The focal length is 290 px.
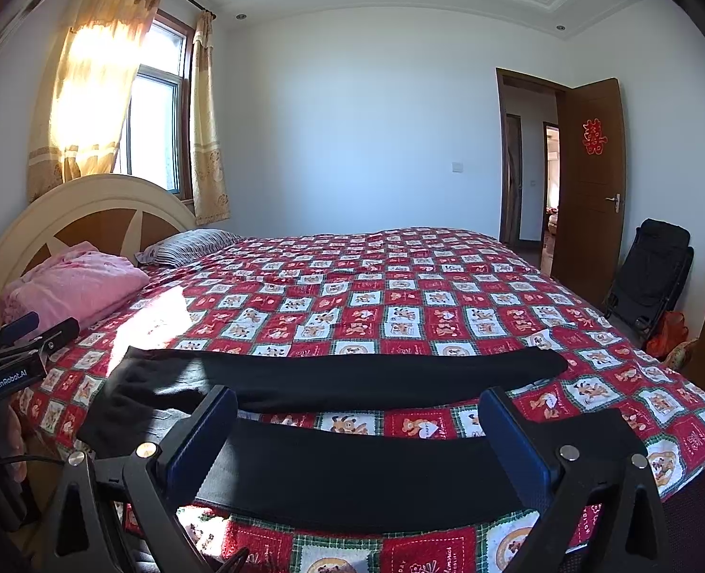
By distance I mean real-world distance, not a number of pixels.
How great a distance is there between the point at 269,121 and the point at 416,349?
98.26 inches

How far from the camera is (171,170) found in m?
1.76

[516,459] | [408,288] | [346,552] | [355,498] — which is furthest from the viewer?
[408,288]

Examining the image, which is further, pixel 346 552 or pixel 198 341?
pixel 198 341

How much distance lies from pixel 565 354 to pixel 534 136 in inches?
173.24

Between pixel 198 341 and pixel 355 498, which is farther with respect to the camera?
pixel 198 341

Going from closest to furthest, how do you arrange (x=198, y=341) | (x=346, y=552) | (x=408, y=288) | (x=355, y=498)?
1. (x=346, y=552)
2. (x=355, y=498)
3. (x=198, y=341)
4. (x=408, y=288)

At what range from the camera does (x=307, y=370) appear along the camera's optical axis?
478 millimetres

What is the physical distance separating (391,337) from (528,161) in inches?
169.91

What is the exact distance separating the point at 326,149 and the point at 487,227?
5.223 feet

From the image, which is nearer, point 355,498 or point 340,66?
point 355,498

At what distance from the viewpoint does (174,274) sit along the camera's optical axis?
1.13 metres

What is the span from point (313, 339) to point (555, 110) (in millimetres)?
4973

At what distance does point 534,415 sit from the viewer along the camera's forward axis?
1.031 feet

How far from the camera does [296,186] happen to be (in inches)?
96.96

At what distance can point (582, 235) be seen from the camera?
2.10 m

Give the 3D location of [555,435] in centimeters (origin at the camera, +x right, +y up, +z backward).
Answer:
(25.4, -18.1, -26.4)

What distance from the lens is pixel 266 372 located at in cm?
47.4

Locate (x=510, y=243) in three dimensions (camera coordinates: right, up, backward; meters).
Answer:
(2.367, 0.677, -3.911)

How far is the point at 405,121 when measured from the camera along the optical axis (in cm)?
220.4

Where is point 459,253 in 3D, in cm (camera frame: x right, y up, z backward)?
(44.2, 14.1, -115.4)

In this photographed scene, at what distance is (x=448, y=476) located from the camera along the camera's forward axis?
268mm

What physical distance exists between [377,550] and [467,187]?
2638 mm
